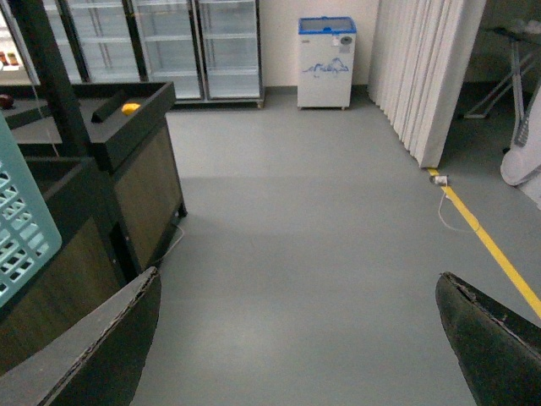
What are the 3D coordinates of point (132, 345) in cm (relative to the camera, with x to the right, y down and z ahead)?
(-3.4, 3.4, 8.1)

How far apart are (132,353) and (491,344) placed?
86 millimetres

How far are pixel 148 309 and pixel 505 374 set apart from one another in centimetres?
8.6

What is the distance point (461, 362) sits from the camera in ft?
0.290

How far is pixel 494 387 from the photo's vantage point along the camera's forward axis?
0.078 metres

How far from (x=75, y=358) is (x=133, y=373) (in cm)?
2.3

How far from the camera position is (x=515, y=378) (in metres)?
0.072

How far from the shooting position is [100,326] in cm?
7.3

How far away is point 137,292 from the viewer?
3.32 inches

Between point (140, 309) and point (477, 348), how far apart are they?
0.084m

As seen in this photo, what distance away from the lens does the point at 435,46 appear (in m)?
1.876

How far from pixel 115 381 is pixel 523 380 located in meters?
0.089

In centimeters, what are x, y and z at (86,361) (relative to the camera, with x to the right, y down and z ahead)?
(-3.6, 3.0, 6.5)

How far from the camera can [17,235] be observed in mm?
324

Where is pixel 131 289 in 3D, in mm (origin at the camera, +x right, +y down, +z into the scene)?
(-36, 21, 86)

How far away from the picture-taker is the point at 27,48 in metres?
0.752

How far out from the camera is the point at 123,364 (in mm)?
79
